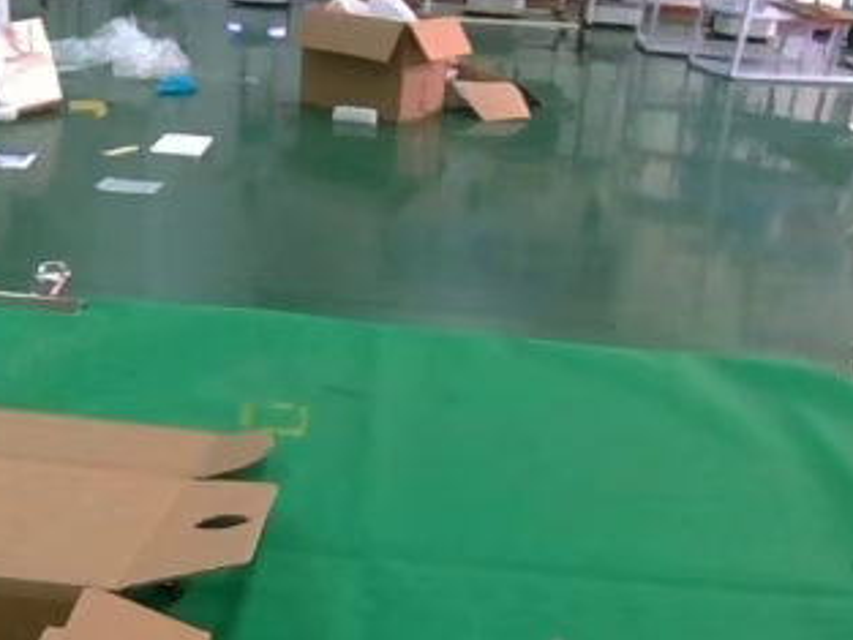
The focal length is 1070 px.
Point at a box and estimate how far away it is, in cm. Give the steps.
Location: (374, 64)
Edges: (303, 60), (447, 72)
Apparent span = √((447 − 303)² + (72 − 60)²) = 144 px
True span ≈ 56.0 cm
Distance from the camera = focal length × true span / apparent span = 1070 × 56.0 / 144 = 416.1 cm
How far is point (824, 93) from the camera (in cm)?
468.4
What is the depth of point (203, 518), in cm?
48.0
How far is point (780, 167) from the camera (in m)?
3.80
